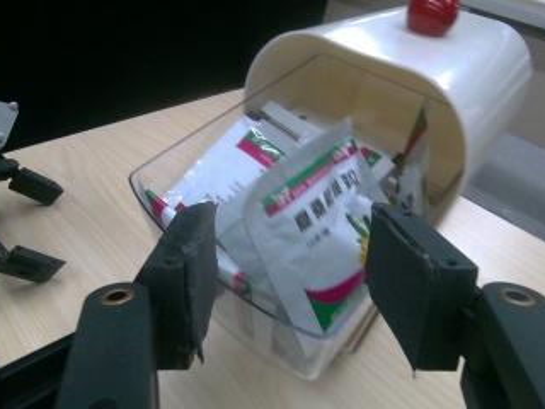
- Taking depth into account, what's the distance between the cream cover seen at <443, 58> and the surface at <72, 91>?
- roughly 87.3 cm
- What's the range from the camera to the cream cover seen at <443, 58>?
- roughly 17.3 cm
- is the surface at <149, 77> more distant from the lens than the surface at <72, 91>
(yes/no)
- yes
